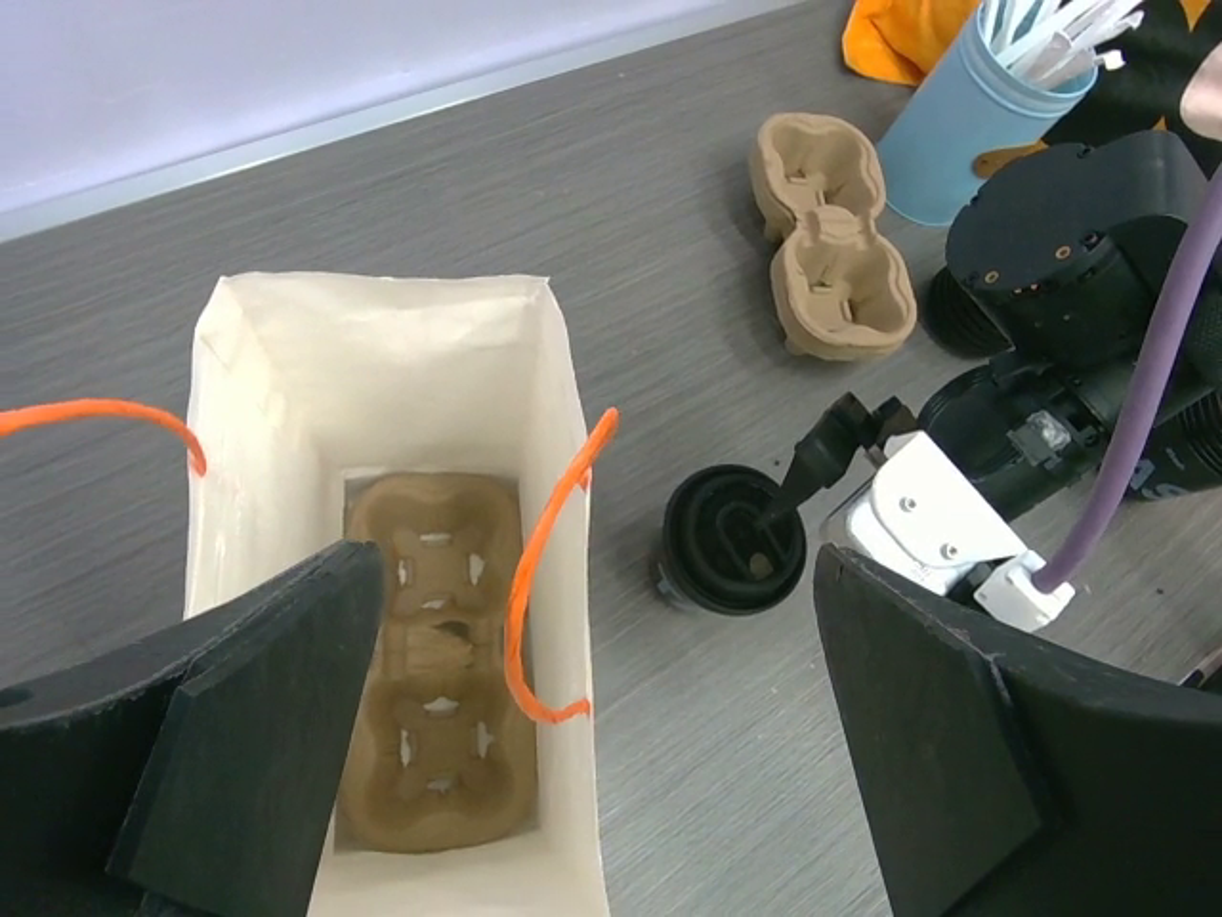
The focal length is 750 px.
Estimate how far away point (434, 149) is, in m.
0.609
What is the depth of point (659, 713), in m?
0.493
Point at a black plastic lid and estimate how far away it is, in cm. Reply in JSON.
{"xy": [732, 564], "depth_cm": 42.4}
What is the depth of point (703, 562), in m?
0.421
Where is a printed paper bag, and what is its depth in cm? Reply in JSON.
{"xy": [363, 405], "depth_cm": 35.1}
